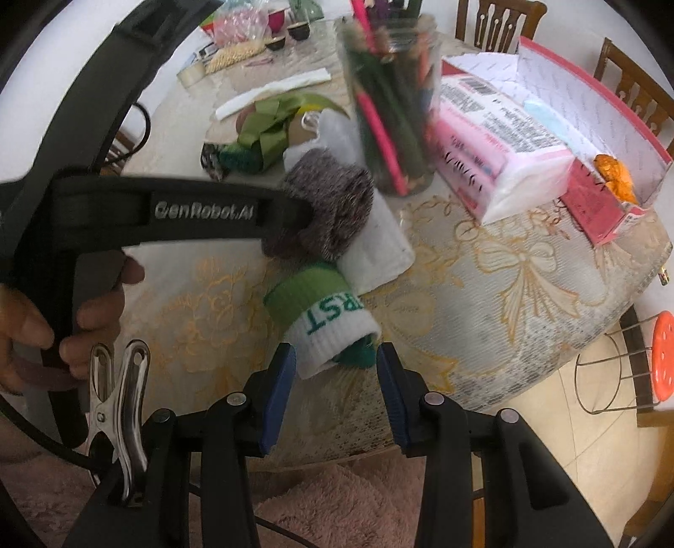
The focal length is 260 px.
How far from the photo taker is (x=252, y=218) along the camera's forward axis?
0.084 meters

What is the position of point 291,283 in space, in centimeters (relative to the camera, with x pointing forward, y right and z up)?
(13.4, -2.4, 0.0)

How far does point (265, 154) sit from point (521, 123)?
0.726 ft

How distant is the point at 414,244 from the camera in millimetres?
175

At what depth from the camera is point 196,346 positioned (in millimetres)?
180

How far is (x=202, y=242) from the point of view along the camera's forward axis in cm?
22.0

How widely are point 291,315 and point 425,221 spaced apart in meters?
0.118

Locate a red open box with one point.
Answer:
(606,139)

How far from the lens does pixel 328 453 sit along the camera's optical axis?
13.4 cm

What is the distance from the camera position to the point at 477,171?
143 mm

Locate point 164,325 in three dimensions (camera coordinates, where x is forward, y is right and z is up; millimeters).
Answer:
(195, -158, -39)

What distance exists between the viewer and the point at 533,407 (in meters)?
0.118

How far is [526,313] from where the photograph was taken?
0.457 feet

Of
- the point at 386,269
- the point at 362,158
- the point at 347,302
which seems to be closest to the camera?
the point at 347,302

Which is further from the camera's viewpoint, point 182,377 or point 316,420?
point 182,377

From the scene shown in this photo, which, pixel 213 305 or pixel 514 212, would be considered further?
pixel 213 305

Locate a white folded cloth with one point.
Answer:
(379,248)

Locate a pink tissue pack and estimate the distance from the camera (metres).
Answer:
(497, 139), 0.127 metres

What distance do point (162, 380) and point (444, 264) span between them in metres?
0.244

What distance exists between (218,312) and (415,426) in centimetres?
16.9
